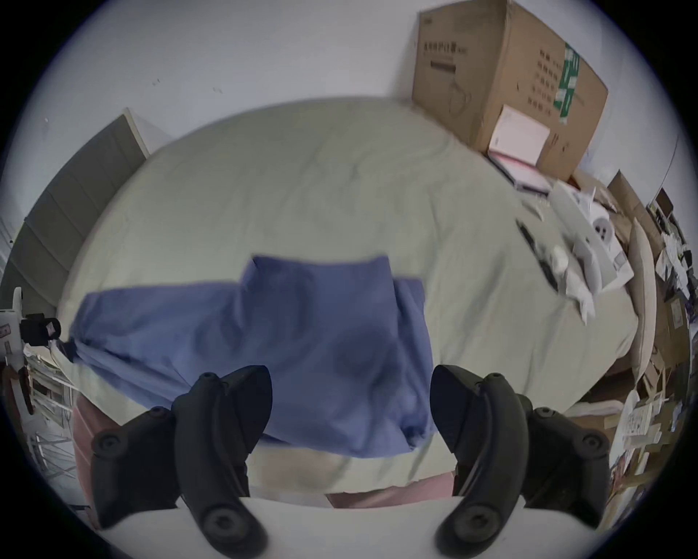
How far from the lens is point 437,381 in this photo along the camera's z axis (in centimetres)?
10.2

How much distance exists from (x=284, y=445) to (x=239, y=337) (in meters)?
0.12

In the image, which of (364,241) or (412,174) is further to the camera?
(412,174)

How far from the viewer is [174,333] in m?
0.19

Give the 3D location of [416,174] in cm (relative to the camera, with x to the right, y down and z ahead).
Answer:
(12.4, -19.4, 33.6)

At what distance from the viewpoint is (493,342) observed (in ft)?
0.62

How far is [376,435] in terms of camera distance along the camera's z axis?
143 millimetres

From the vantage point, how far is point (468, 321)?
20.2 centimetres

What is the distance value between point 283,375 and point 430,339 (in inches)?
5.92

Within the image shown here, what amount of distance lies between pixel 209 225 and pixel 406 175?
0.35 metres

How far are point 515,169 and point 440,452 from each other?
63.2cm

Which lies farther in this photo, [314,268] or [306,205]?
[306,205]

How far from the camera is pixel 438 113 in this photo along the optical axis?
540mm

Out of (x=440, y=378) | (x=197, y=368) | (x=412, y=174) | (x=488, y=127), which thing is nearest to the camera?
(x=440, y=378)

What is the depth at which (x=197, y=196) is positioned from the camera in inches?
12.83

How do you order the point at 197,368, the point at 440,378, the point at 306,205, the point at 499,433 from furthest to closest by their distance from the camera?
1. the point at 306,205
2. the point at 197,368
3. the point at 440,378
4. the point at 499,433

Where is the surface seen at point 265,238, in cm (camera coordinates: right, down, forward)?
(-11.2, -5.6, 26.0)

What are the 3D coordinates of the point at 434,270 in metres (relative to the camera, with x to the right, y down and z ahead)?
(0.102, -0.011, 0.234)

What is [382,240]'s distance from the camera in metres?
0.26

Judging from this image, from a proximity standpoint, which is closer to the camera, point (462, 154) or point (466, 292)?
point (466, 292)

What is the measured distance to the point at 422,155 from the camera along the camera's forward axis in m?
0.38

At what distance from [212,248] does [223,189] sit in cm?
15.7
